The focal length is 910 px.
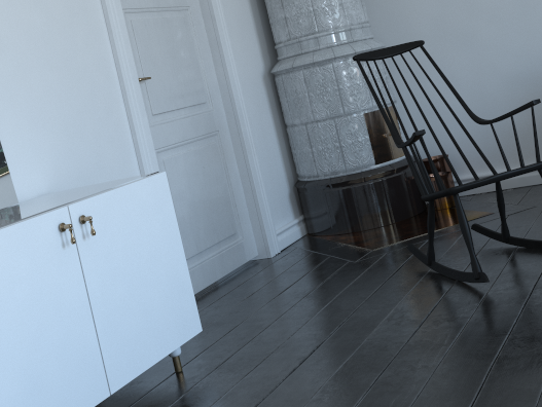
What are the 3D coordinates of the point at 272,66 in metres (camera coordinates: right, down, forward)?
(0.01, -0.87, 5.70)

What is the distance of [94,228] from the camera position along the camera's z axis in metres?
2.99

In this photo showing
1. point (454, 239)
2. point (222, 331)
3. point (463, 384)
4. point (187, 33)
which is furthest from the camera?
point (187, 33)

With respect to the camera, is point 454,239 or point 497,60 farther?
point 497,60

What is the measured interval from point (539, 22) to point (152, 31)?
2351mm

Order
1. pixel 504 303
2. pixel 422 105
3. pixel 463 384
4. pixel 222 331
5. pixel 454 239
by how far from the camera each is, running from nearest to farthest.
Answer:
1. pixel 463 384
2. pixel 504 303
3. pixel 222 331
4. pixel 454 239
5. pixel 422 105

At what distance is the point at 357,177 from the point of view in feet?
17.5

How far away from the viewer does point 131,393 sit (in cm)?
335

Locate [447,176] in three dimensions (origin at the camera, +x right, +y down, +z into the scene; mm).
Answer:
(1049, -168, 5476)

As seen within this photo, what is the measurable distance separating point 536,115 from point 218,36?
6.51 feet

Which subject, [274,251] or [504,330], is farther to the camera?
[274,251]

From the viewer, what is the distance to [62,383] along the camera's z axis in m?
2.76

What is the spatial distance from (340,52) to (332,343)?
234cm

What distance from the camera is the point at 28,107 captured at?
11.8ft

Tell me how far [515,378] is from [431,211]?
1397 mm

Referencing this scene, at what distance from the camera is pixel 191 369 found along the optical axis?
3.46 meters

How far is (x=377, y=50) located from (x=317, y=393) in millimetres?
1974

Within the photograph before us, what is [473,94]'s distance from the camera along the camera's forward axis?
222 inches

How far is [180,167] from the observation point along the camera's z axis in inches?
184

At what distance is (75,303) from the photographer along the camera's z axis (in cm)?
286

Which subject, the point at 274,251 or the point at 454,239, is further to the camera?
the point at 274,251

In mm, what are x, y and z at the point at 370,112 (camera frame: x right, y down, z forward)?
(589, -537, 5359)

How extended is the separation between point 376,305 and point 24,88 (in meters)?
1.66
